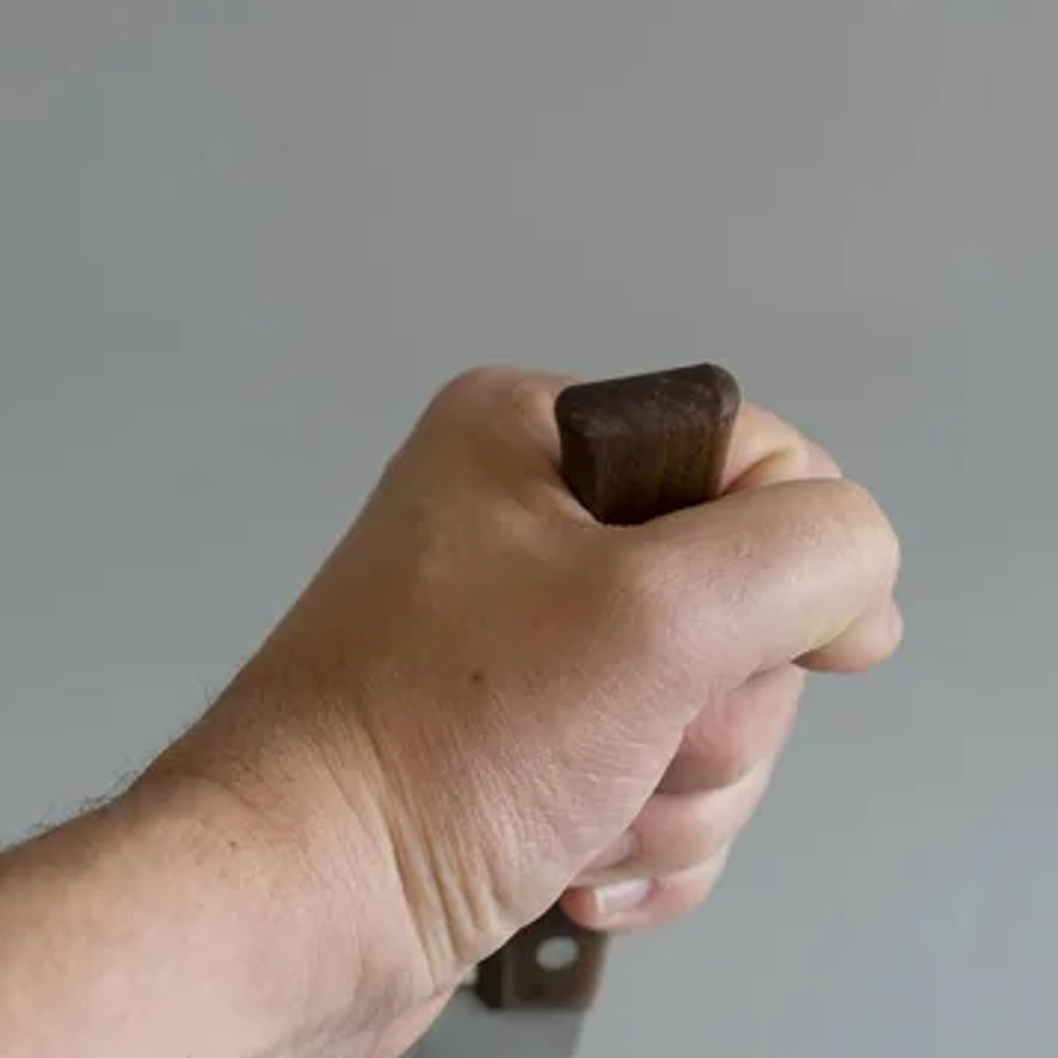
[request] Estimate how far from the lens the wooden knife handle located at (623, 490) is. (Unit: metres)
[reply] 0.514 m
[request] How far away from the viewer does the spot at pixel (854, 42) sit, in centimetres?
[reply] 80.6 cm
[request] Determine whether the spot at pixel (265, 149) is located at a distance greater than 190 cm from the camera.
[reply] no
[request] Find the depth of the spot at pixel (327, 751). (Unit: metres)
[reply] 0.515 m
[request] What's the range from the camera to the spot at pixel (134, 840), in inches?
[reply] 19.5 in
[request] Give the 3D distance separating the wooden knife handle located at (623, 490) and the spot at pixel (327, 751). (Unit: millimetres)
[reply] 66 mm
